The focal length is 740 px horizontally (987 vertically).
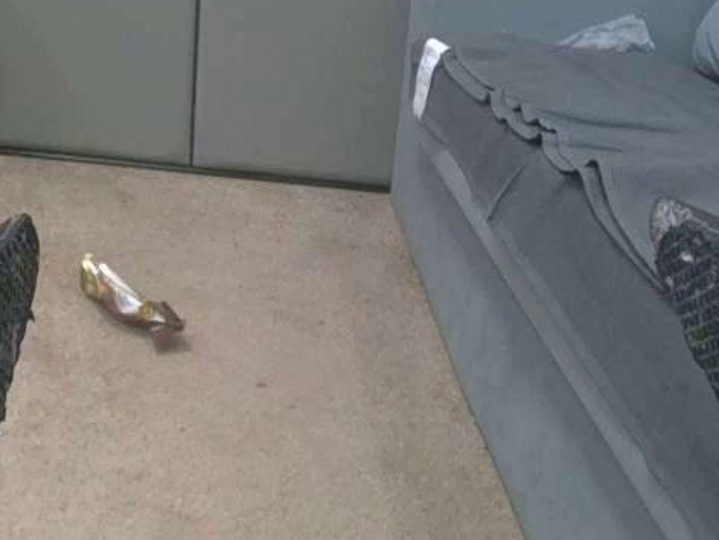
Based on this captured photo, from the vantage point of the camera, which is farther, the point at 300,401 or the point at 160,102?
the point at 160,102

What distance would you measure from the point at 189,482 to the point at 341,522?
0.161m

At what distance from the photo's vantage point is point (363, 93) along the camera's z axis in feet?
4.590

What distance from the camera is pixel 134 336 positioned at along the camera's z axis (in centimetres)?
96.5

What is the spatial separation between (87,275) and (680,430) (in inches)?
30.59

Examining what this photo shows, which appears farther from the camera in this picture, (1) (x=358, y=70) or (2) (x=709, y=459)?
(1) (x=358, y=70)

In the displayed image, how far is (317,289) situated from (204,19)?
1.463 ft

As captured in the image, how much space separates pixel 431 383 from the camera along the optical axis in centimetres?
100.7

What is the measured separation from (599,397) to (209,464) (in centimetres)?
43.6

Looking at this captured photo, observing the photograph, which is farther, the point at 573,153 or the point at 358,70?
the point at 358,70

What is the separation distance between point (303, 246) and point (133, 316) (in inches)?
14.30

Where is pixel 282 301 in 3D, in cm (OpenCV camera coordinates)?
(-11.6, 3.4, 110.6)

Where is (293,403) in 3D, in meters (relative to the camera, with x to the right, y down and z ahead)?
(-0.083, 0.121, 0.914)

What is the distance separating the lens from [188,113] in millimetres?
1384

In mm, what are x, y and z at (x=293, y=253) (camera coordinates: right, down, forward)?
(-112, -21, 1231)

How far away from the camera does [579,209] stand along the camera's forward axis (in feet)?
1.904

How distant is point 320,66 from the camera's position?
1.367 m

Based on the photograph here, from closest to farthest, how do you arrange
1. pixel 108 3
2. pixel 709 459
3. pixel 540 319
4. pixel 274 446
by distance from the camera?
pixel 709 459
pixel 540 319
pixel 274 446
pixel 108 3

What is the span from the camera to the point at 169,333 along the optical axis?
0.984 metres

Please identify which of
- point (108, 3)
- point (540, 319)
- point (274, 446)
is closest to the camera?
point (540, 319)

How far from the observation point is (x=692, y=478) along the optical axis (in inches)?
17.23

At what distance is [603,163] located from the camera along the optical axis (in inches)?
23.53

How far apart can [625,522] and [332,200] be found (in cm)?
98.0
